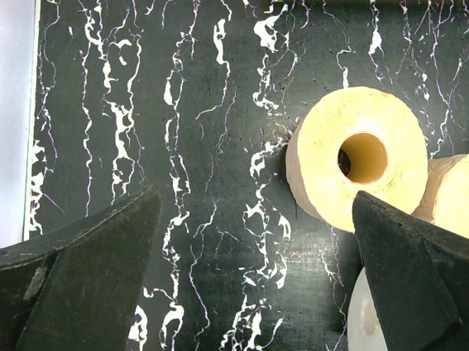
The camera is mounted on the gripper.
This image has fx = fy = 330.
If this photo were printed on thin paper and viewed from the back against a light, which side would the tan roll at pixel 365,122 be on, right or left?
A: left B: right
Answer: A
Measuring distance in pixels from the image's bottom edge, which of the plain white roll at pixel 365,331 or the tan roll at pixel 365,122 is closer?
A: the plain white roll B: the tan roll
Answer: A
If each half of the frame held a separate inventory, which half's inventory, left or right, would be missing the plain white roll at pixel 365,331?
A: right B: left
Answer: B
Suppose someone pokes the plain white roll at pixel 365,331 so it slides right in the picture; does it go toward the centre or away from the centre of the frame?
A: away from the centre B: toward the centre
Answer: A
